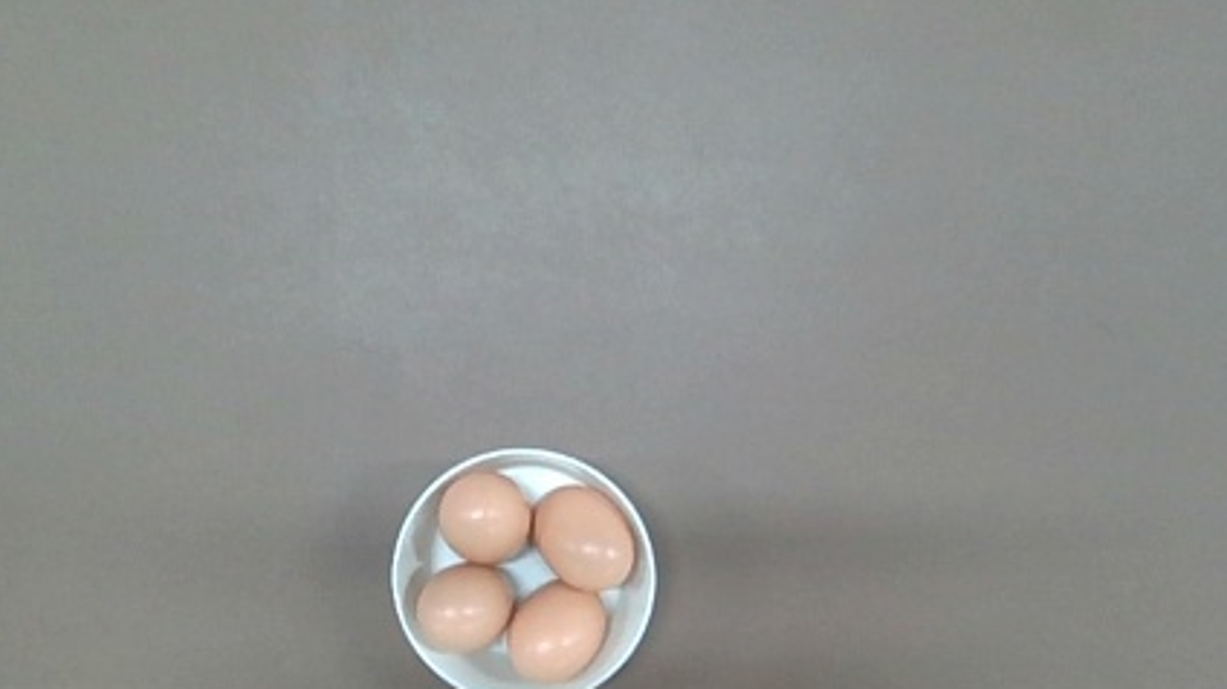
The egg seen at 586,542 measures 1.6 inches across.
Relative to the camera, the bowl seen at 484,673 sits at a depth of 20.6 inches.
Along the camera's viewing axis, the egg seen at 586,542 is 19.8 inches out.
